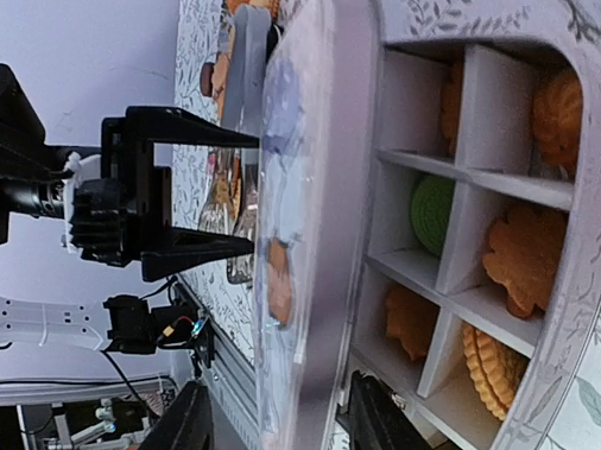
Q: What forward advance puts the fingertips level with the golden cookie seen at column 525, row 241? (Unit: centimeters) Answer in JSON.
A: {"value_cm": 4.1}
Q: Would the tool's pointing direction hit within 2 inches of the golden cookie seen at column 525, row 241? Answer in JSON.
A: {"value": false}
